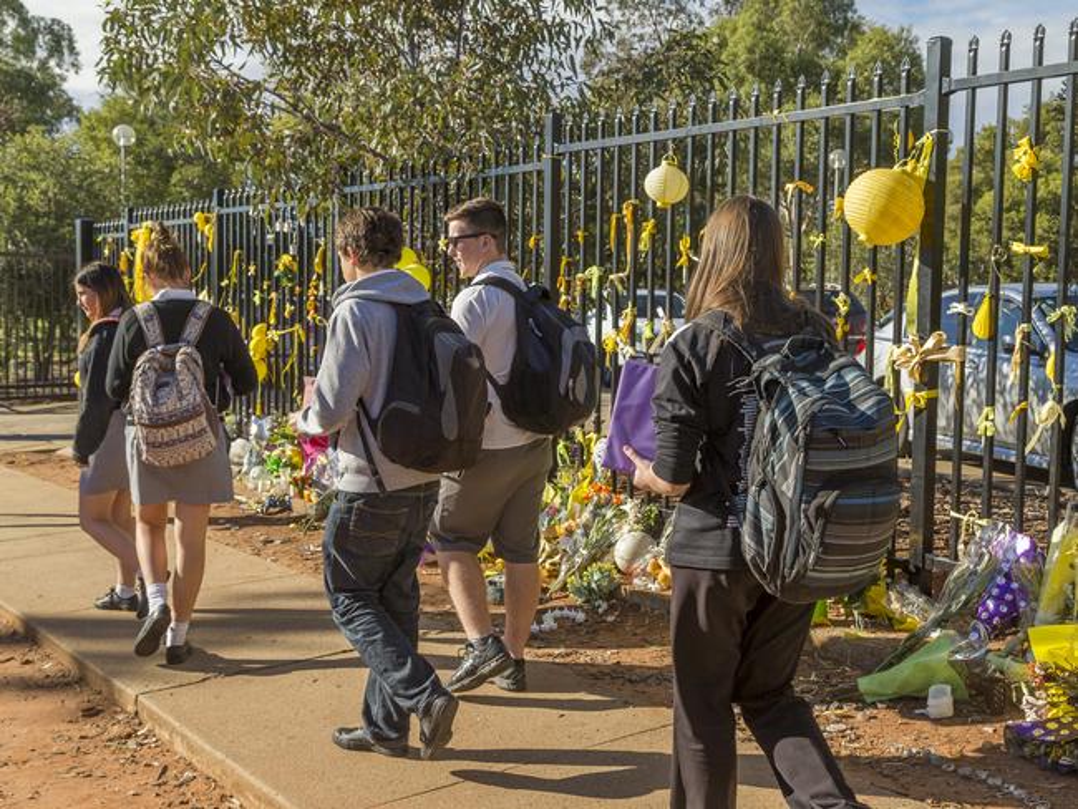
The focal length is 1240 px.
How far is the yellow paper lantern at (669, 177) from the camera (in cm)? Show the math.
Edge pixels: (654, 167), (679, 203)
Real span ≈ 21.8 cm
Apparent span = √((679 - 654)² + (203 - 167)²) = 44 px
Distance from the camera = focal length × real span / apparent span = 1240 × 21.8 / 44 = 614.4 cm
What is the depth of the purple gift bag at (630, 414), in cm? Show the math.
Edge pixels: (646, 358), (626, 473)
Real span ≈ 36.5 cm
Apparent span = √((646 - 626)² + (473 - 358)²) = 117 px
Distance from the camera = focal length × real span / apparent span = 1240 × 36.5 / 117 = 386.8 cm
